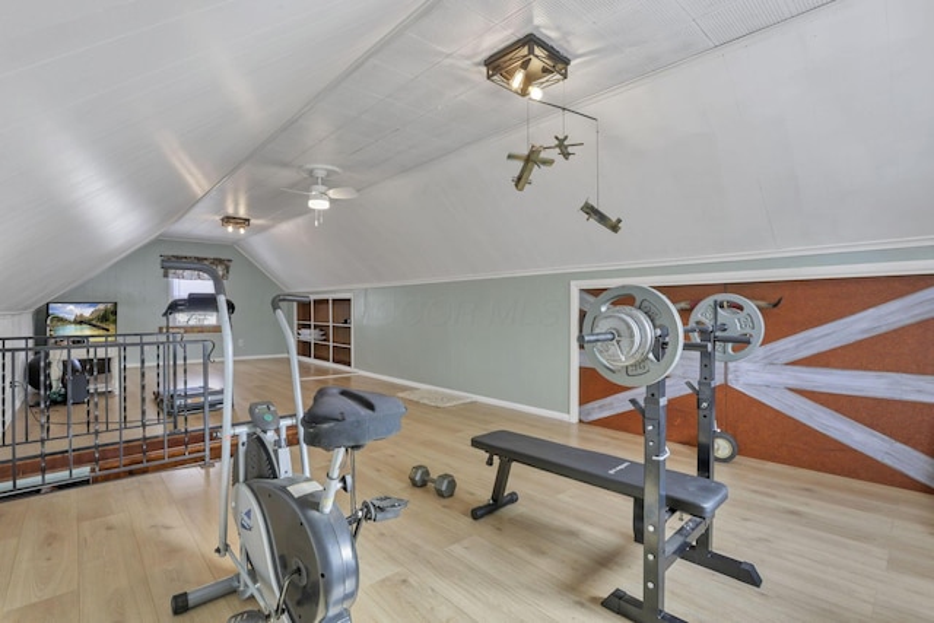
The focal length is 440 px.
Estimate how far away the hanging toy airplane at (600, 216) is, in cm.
350.4
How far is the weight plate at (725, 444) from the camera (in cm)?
370.9
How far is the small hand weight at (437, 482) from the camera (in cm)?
301.1
